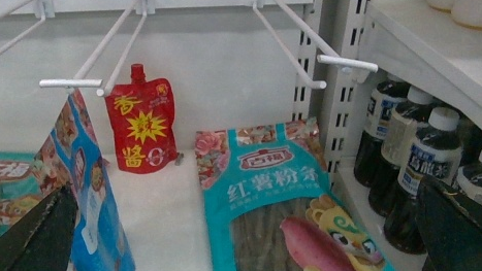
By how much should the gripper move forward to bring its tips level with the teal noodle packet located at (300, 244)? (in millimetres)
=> 238 millimetres.
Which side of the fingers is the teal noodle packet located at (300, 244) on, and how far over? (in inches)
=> 3.8 inches to the right.
